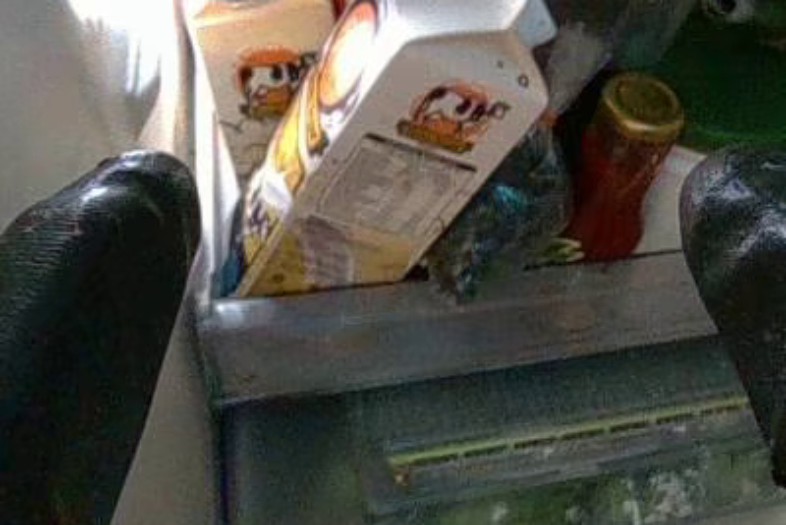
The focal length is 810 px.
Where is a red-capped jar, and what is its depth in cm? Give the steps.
Location: (623, 158)
Opposite edges: (579, 153), (652, 181)
Apparent size = √((652 - 579)² + (181 - 153)²) = 78 px
Physical size ≈ 3.7 cm
Distance = focal length · physical size / apparent size = 810 · 3.7 / 78 = 38.4 cm
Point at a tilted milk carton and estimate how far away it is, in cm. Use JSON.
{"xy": [395, 124], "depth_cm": 31.1}
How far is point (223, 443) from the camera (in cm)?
44.3
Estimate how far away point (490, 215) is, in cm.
36.0
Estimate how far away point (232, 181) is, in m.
0.41
